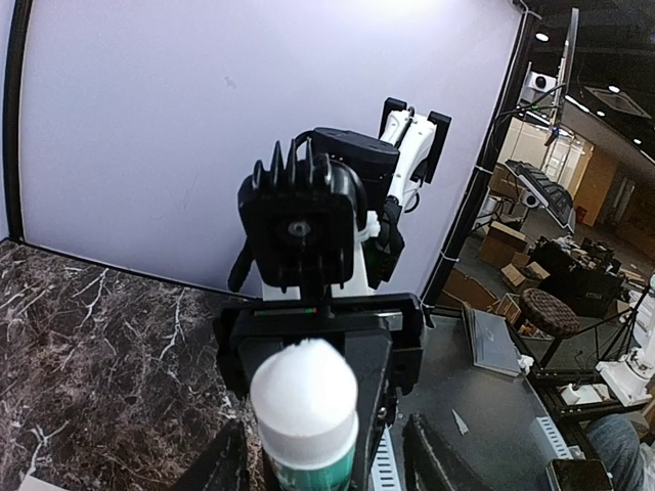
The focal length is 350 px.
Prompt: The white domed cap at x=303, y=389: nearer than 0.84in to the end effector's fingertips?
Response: no

